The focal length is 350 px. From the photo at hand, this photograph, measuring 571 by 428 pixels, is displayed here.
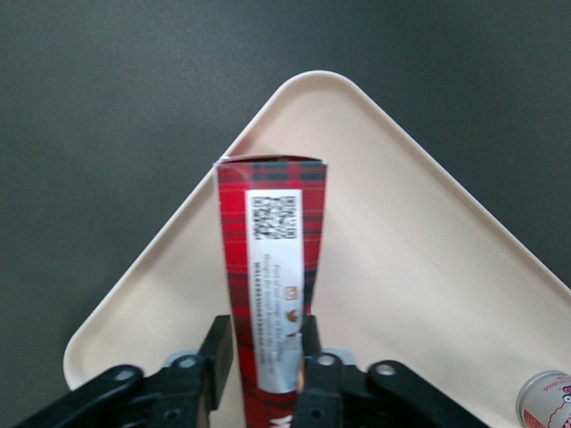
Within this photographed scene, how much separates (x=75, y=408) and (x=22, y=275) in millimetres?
169

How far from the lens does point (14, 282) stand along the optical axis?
0.218 meters

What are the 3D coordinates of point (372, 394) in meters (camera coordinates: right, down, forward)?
(0.025, 0.053, 0.103)

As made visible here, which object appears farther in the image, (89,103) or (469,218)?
(469,218)

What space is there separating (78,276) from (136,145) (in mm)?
92

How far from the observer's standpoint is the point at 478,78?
228mm

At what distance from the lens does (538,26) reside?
0.227 meters

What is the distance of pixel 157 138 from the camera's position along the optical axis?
215 millimetres

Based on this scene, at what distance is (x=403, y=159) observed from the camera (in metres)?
0.229

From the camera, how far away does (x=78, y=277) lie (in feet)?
0.727

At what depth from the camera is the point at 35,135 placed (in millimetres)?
209

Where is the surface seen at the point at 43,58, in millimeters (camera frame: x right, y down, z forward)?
(-145, -95, 204)

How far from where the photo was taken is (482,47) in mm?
226

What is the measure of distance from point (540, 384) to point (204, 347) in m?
0.258

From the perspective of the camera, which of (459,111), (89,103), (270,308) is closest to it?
(270,308)

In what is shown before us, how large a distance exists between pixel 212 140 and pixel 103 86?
0.072m

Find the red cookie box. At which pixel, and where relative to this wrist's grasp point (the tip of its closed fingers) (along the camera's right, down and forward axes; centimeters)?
(268, 277), offset (0.5, -3.2, -4.6)

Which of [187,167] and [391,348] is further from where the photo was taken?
[391,348]
